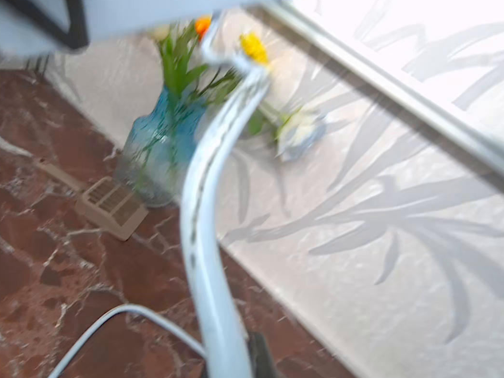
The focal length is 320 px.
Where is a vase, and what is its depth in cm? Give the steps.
Location: (158, 149)
Edge pixels: (142, 200), (176, 97)
Span in the image = √((176 − 142)² + (200 − 97)²) = 108 px
Actual span ≈ 18.4 cm
Depth = focal length × actual span / span in the image = 320 × 18.4 / 108 = 54.5 cm
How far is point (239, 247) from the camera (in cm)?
63.9
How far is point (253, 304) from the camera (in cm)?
54.3
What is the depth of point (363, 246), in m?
0.54
